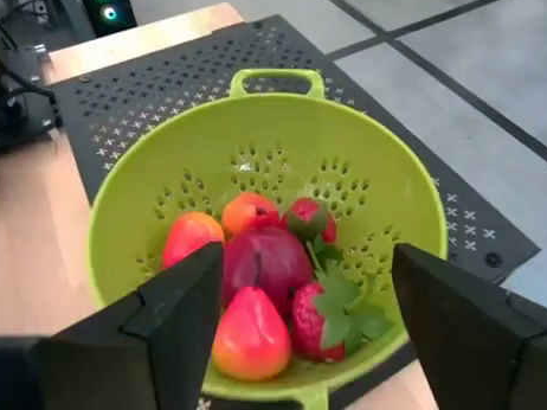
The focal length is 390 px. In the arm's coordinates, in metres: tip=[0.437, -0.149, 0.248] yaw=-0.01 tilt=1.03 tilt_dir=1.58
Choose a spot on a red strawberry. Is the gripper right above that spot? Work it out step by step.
Red strawberry: at (308, 320)
Spot straight below the gripper: (308, 326)
Offset right in the image ≈ 0.000 m
Offset up in the image ≈ 0.002 m
Image right, in the arm's axes = (cos(yaw), sin(yaw)) = (cos(-0.01), sin(-0.01)) = (1.000, -0.010)
Image up, in the arm's axes = (-sin(yaw), cos(yaw)) = (0.010, 1.000)
Move = offset right × image right + offset up × image up = 0.000 × (1.000, -0.010) + 0.002 × (0.010, 1.000) = (0.000, 0.002) m
Target = tip + move = (0.437, -0.149) + (0.000, 0.002) = (0.437, -0.147) m
Distance to move = √(0.000² + 0.002²) = 0.002 m
Lined up (within 0.02 m)? 0.002 < 0.02, so yes
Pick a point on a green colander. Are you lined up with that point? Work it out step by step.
Green colander: at (284, 145)
Spot straight below the gripper: (308, 326)
Offset right in the image ≈ -0.008 m
Offset up in the image ≈ 0.111 m
Image right, in the arm's axes = (cos(yaw), sin(yaw)) = (cos(-0.01), sin(-0.01)) = (1.000, -0.010)
Image up, in the arm's axes = (-sin(yaw), cos(yaw)) = (0.010, 1.000)
Move = offset right × image right + offset up × image up = -0.008 × (1.000, -0.010) + 0.111 × (0.010, 1.000) = (-0.007, 0.111) m
Target = tip + move = (0.437, -0.149) + (-0.007, 0.111) = (0.430, -0.038) m
Distance to move = √((-0.007)² + 0.111²) = 0.111 m
Lined up (within 0.02 m)? 0.111 ≥ 0.02, so no
